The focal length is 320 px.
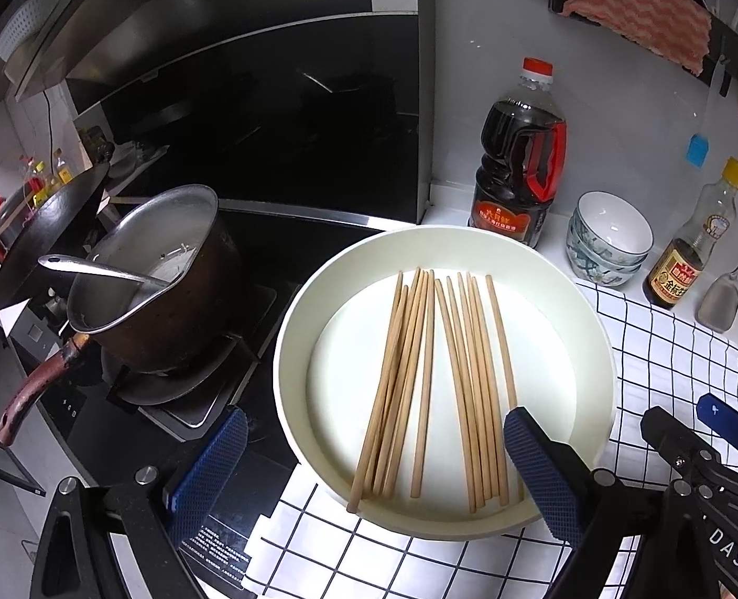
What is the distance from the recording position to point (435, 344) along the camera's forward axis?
305 mm

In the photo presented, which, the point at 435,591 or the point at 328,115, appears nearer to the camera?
the point at 435,591

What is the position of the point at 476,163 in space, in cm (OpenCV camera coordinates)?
(15.4, -19.8, 41.7)

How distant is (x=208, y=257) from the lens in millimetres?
239

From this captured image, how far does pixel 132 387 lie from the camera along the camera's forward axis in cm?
26.9

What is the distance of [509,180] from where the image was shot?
1.040 feet

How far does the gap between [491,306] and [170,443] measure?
1.249ft

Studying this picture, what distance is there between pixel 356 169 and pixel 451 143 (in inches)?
5.54

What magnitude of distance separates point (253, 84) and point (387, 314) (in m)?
0.348

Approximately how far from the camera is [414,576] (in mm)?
189

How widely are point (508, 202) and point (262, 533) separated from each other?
41.5 cm

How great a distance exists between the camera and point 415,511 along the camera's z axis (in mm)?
208

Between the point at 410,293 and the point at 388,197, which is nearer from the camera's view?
the point at 410,293

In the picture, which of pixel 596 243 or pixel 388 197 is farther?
pixel 388 197

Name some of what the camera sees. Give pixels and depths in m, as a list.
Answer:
- white dish (292,335): 0.270 m

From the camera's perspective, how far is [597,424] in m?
0.198

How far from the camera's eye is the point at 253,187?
0.493 meters

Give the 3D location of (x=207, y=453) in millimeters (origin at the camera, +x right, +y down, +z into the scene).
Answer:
(-46, 43, 75)
